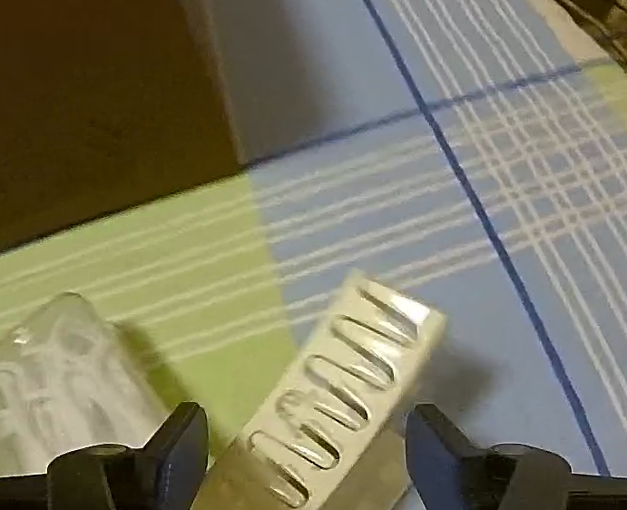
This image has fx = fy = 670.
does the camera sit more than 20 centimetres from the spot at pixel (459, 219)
Yes.
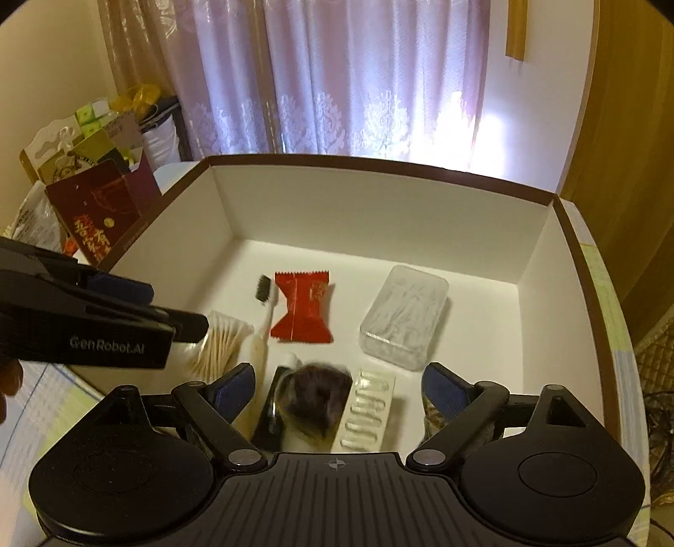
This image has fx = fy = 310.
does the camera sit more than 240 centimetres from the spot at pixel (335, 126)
No.
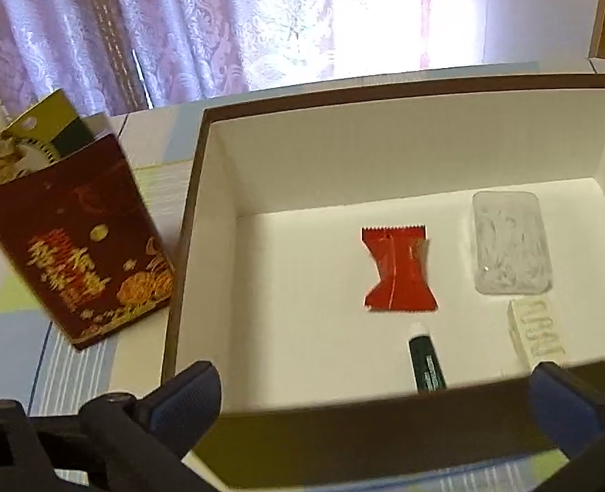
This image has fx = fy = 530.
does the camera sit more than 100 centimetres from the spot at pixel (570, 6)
No.
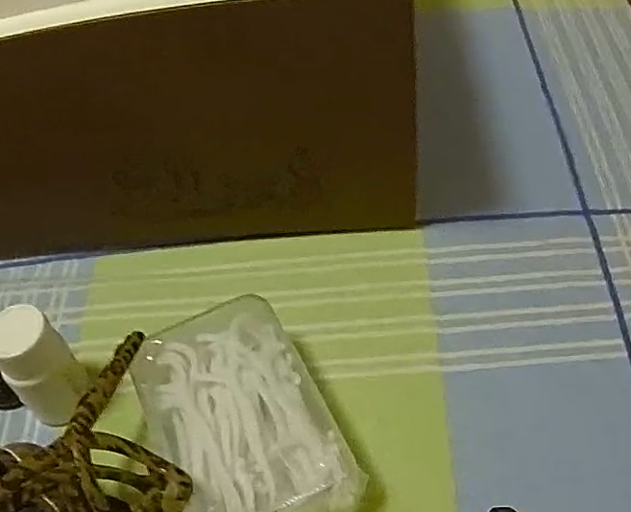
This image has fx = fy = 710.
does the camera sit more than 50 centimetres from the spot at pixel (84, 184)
No.
